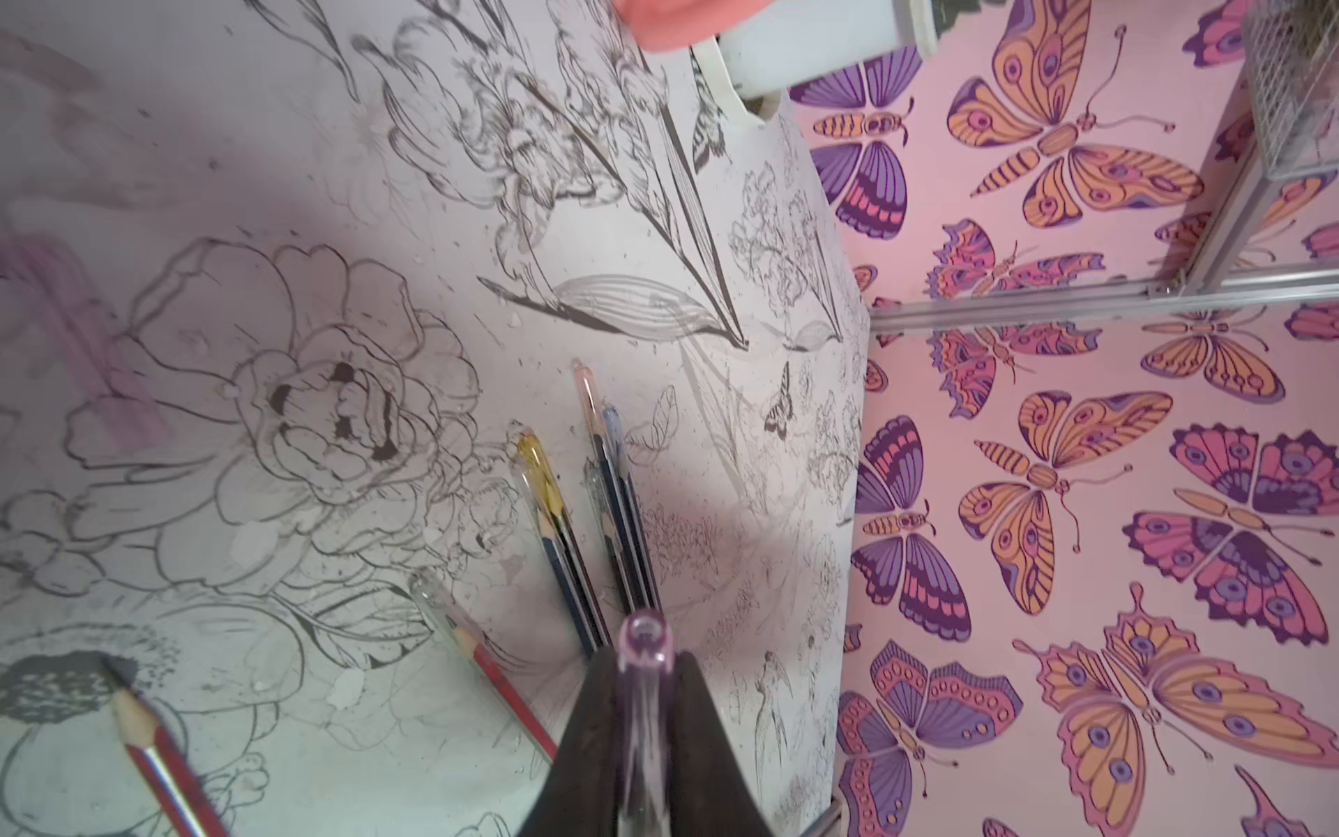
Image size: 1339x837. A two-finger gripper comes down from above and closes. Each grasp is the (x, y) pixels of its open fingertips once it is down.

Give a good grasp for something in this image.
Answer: [[533, 583], [585, 530]]

